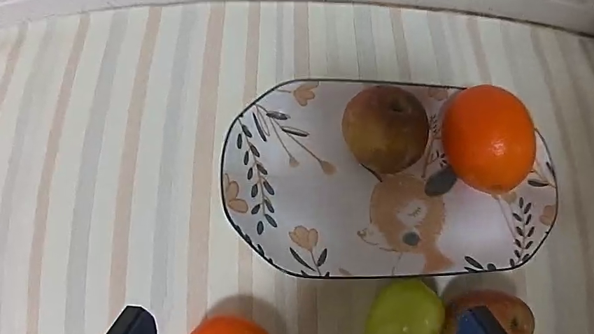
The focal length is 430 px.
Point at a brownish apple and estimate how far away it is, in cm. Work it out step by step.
Pixel: (385, 129)
Edges: (359, 92), (413, 164)
Span in pixels = sqrt((413 - 359)**2 + (164 - 92)**2) = 90 px
Actual span ~ 6.4 cm
Depth = focal length * actual span / span in pixels = 430 * 6.4 / 90 = 30.6 cm
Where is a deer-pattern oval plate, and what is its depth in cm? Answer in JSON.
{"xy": [322, 234], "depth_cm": 31.6}
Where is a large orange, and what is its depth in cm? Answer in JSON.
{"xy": [488, 138], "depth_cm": 27.9}
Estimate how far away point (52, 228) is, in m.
0.31
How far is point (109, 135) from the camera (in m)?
0.34
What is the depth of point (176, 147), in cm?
33.8
